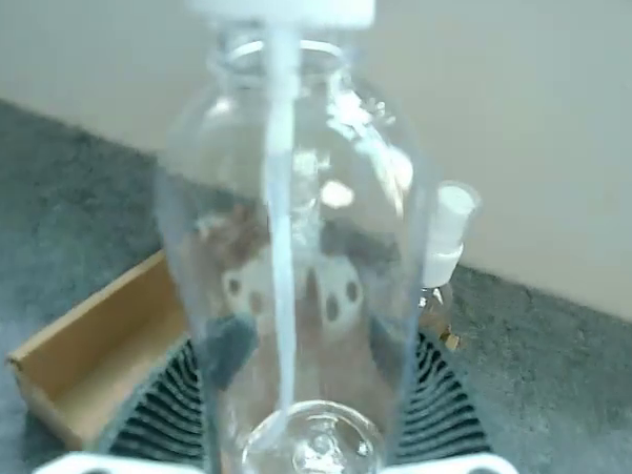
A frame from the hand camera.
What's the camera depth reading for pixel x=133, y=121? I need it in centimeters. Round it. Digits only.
36
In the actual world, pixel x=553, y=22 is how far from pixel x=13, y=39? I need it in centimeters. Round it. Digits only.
35
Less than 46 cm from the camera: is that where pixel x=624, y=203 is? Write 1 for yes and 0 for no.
1
